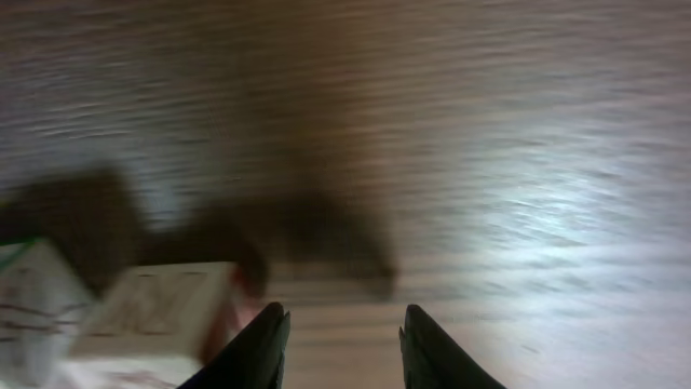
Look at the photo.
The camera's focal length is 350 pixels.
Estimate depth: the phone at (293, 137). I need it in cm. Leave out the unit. not in the image
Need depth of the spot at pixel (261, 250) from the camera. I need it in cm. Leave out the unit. 10.0
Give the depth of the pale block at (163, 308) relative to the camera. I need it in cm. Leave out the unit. 8.4
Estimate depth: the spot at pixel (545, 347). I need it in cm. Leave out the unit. 12.0
